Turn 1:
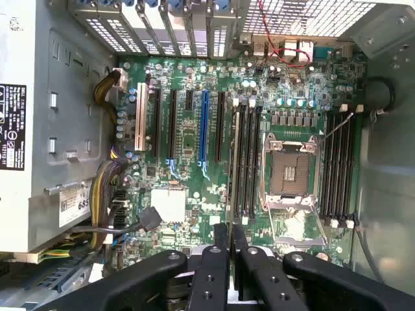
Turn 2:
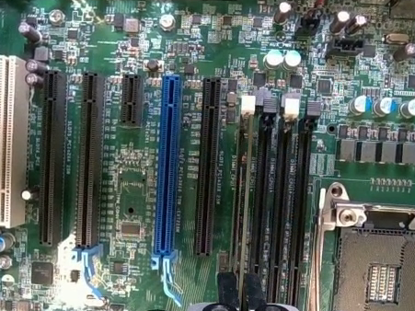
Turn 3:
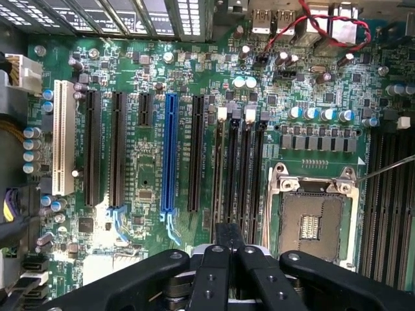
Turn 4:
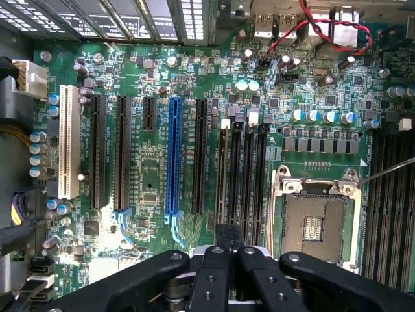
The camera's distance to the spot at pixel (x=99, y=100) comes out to 19.1 cm.
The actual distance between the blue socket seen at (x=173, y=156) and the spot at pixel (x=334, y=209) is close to 13.7 cm.
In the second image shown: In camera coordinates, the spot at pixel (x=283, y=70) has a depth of 18.9 cm.
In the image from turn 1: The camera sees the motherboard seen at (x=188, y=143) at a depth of 33.3 cm.
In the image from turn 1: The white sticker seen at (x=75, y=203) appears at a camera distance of 25.7 cm.
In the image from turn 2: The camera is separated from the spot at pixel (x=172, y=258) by 18.0 cm.
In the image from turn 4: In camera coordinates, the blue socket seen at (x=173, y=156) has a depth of 19.7 cm.
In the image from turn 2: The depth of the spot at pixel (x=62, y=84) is 18.7 cm.
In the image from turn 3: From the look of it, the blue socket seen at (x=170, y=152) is 19.4 cm from the camera.
